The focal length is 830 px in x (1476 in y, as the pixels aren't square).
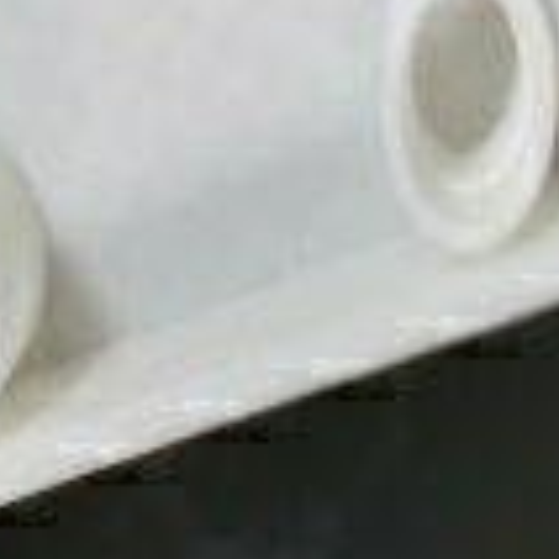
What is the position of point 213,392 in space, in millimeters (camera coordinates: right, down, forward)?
(-13, 13, 171)

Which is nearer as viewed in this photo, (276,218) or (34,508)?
(276,218)

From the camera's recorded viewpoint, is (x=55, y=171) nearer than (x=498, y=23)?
No

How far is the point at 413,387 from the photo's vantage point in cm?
19.7

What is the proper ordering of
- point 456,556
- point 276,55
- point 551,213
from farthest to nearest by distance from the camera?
point 456,556
point 276,55
point 551,213

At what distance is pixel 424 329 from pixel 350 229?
31 millimetres

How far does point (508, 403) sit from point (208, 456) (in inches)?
2.90

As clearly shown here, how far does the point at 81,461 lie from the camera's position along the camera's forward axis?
0.580 ft

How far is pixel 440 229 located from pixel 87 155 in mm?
82

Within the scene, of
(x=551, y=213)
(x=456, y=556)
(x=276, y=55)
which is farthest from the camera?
(x=456, y=556)

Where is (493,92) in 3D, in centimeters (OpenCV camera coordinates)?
(4.5, -2.3, 17.5)

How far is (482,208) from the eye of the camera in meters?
0.161

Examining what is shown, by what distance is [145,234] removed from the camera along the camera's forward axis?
0.639ft

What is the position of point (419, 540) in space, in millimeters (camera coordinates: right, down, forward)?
(35, 37, 204)

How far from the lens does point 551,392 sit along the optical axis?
19.3 cm

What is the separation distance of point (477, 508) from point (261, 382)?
64 mm

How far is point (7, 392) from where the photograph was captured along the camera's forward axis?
200 mm

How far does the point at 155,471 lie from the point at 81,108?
0.053 m

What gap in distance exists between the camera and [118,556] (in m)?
0.214

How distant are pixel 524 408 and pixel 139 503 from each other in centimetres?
9.6

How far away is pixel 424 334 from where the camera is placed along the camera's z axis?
0.535ft

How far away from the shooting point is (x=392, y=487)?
20.2 centimetres
